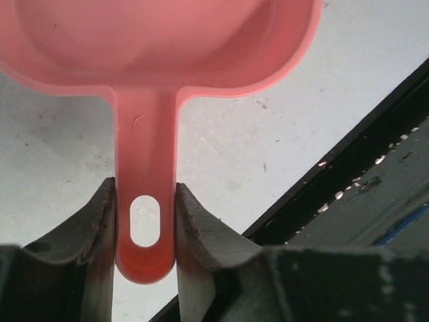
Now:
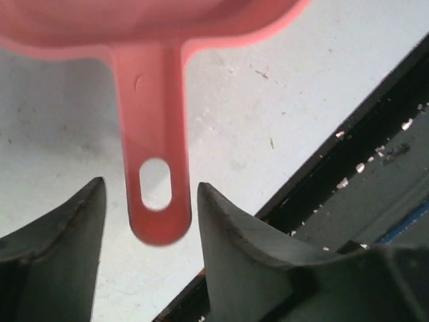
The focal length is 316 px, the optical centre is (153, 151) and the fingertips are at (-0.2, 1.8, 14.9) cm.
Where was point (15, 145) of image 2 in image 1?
[31, 149]
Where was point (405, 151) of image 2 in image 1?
[377, 183]
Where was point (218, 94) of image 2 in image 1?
[222, 118]
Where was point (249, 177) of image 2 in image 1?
[242, 196]
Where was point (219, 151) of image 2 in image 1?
[218, 170]
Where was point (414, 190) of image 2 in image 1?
[383, 218]
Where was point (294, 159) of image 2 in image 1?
[282, 183]
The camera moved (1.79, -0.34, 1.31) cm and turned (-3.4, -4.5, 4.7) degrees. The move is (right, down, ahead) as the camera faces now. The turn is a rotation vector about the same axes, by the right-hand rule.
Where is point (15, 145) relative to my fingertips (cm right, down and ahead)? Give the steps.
Match in image 1: (31, 149)
Lens distortion: small
Without the rotation = (31, 149) rotated by (3.4, 4.5, -4.7) degrees = (58, 139)
Disparity in x = 58 - 15 = 43 px
Pixels from centre = 58 - 153 = -95 px
Depth = (focal length * move right - pixels from centre * move ahead) / disparity = (316 * 1.79 - (-95) * 1.31) / 43 = (565.64 - (-124.45)) / 43 = 690.09 / 43 = 16.0 cm
Right of the camera = (x - centre x) * depth / focal length = (15 - 153) * 16.0 / 316 = -7.0 cm
Down from the camera = (y - centre y) * depth / focal length = (145 - 151) * 16.0 / 316 = -0.3 cm
From the fingertips = (right, down, depth) - fingertips = (-7.0, -0.3, 16.0) - (-0.2, 1.8, 14.9) = (-6.8, -2.1, 1.1) cm
Between the fingers? no
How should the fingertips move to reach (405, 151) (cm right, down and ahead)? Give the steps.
Match in image 1: (377, 183)
Lens distortion: small
Without the rotation = (377, 183) rotated by (3.4, 4.5, -4.7) degrees = (417, 145)
Disparity in x = 417 - 405 = 12 px
Pixels from centre = 417 - 153 = 264 px
Depth = (focal length * move right - pixels from centre * move ahead) / disparity = (316 * 1.79 - 264 * 1.31) / 12 = (565.64 - 345.84) / 12 = 219.8 / 12 = 18.3 cm
Right of the camera ≈ 14.8 cm
Down from the camera ≈ 0.0 cm
From the fingertips = (right, down, depth) - fingertips = (14.8, 0.0, 18.3) - (-0.2, 1.8, 14.9) = (15.0, -1.8, 3.4) cm
Between the fingers? no
